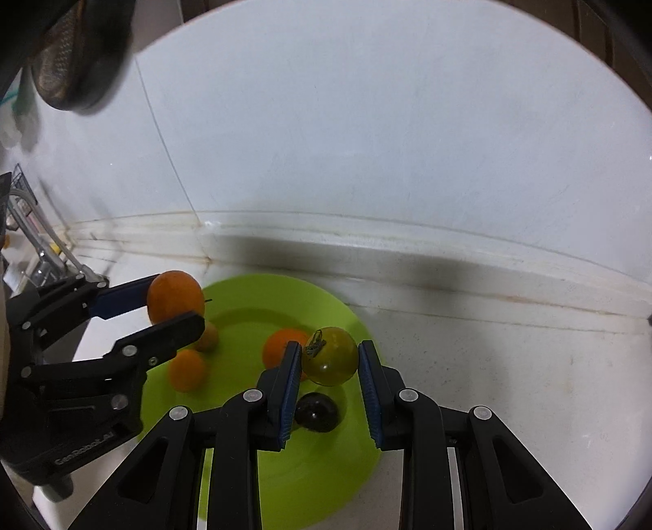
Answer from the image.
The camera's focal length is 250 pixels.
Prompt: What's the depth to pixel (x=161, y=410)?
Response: 0.158 meters

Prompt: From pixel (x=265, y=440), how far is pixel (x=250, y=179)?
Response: 0.189 meters

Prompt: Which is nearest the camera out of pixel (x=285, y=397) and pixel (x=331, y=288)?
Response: Pixel (x=285, y=397)

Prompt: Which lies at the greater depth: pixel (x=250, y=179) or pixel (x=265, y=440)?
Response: Pixel (x=250, y=179)

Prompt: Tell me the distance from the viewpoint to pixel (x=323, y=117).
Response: 0.138 meters

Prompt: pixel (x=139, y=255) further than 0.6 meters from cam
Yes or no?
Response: No

